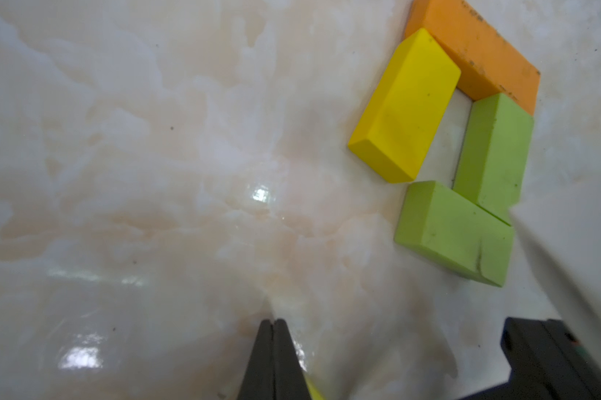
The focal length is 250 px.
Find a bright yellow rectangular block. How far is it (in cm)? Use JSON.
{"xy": [400, 120], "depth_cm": 10.4}
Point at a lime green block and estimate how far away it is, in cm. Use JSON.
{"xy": [446, 227], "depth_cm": 11.1}
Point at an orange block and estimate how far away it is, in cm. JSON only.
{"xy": [495, 68], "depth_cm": 12.7}
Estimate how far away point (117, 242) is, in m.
0.082
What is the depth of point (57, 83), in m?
0.078
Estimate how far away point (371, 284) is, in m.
0.114
